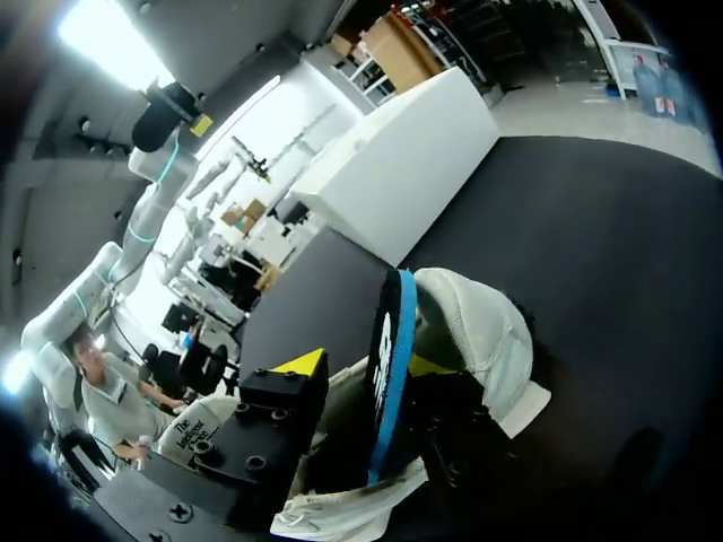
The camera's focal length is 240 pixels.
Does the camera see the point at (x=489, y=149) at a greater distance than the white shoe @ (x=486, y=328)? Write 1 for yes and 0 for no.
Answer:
1
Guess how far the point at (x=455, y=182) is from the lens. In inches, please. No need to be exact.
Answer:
12 inches
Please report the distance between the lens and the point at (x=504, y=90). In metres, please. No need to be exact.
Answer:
2.11 metres
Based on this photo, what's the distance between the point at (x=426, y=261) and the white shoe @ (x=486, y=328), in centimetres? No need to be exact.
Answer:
20 centimetres
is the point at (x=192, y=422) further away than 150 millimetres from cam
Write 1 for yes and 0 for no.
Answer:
0
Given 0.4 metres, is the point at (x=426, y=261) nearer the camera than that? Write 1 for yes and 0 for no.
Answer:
1
